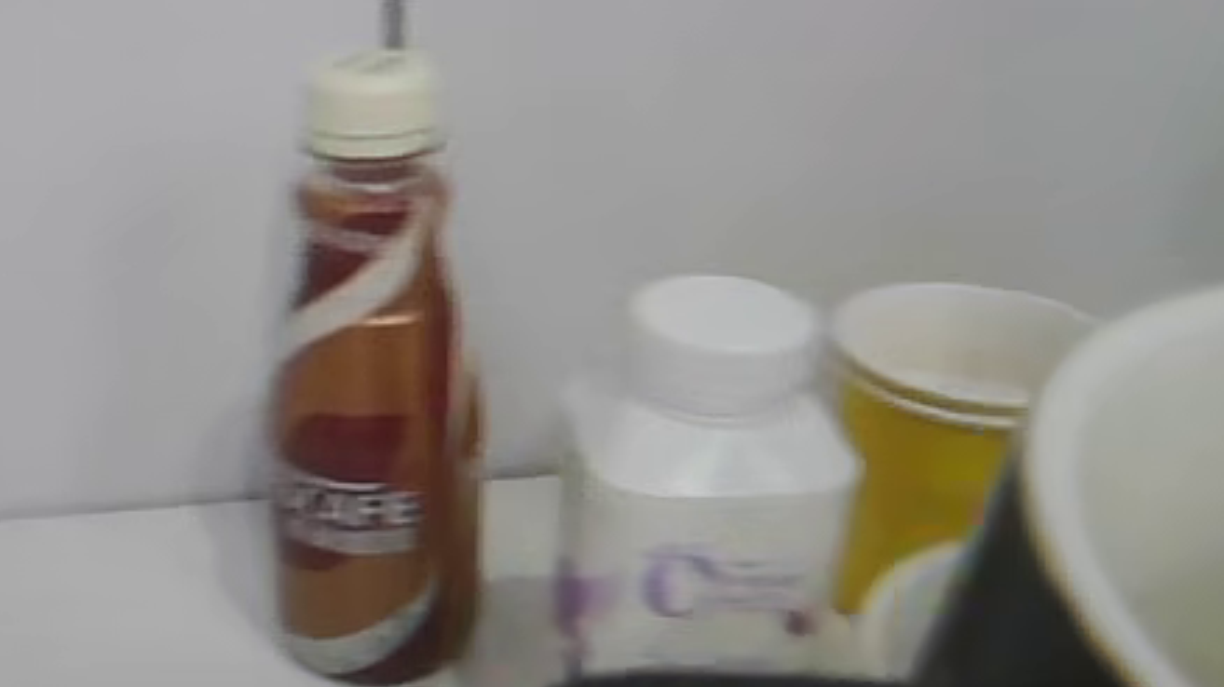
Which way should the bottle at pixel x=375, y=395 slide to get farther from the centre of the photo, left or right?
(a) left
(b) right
(a)
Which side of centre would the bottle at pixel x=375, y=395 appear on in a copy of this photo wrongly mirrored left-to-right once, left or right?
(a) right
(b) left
(a)
